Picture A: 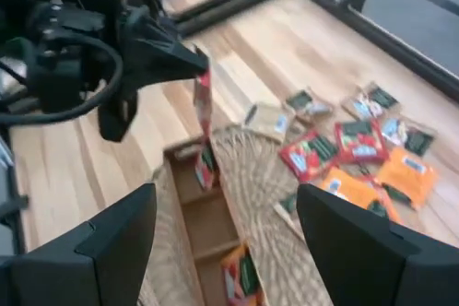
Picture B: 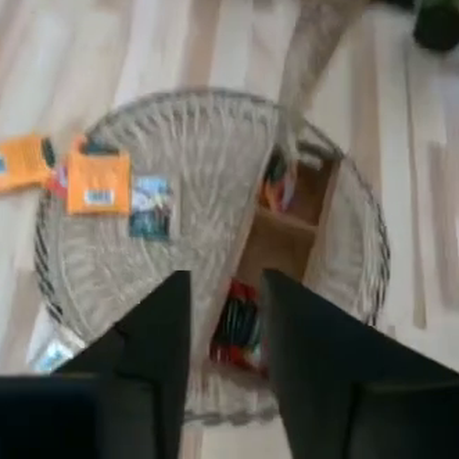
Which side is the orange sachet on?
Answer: left
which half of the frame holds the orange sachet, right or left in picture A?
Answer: right
